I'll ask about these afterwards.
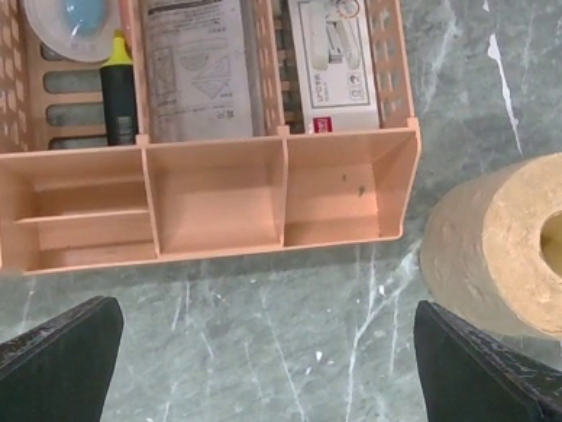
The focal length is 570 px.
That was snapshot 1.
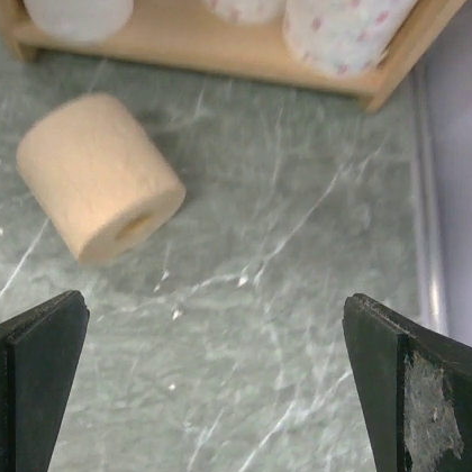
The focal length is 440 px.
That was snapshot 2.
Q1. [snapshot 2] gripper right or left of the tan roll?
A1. right

